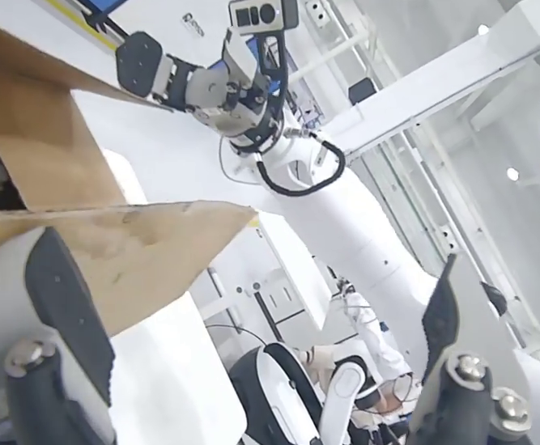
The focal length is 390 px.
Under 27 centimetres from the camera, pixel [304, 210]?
no
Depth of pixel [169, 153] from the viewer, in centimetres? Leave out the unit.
317.4
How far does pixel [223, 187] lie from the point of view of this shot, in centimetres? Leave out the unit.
414.6
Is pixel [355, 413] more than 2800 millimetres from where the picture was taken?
no
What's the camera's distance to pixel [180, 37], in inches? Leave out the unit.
137.2
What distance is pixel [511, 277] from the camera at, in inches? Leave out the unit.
268.3
